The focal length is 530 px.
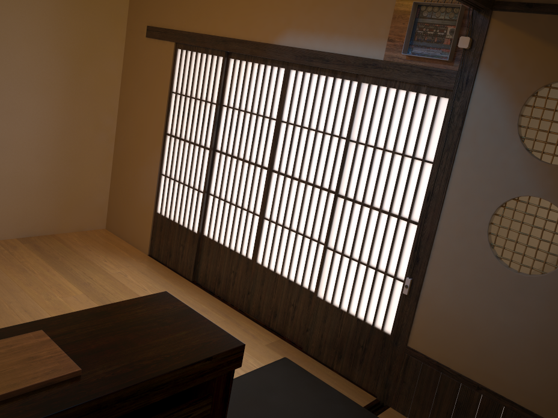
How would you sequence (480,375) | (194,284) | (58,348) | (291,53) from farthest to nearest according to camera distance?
(194,284) > (291,53) > (480,375) > (58,348)

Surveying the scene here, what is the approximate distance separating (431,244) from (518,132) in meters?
0.80

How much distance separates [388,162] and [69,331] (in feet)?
12.8

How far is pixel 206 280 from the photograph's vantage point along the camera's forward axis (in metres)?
4.66

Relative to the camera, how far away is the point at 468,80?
9.56ft

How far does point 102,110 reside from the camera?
205 inches

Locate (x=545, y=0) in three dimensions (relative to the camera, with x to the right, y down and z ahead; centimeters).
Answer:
(133, -104, 263)

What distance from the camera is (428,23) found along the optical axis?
3.04 m

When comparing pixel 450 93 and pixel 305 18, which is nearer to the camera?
pixel 450 93

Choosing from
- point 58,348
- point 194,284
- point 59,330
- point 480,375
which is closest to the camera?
point 58,348

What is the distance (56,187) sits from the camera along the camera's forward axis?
16.8 feet

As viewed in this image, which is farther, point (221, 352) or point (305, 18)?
point (305, 18)

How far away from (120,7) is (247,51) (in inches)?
68.8

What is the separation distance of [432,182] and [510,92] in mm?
645

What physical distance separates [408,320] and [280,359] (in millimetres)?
979

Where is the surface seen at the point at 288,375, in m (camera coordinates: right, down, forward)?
(0.07, 1.10, 3.57)

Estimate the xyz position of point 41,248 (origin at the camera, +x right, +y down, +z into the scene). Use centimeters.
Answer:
(-214, 36, 486)

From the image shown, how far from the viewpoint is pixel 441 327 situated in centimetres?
315

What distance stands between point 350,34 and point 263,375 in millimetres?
2291

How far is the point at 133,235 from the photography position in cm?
531

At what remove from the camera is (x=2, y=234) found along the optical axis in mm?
4885

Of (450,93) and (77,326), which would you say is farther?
(450,93)

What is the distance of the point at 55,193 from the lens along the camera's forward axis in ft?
16.8
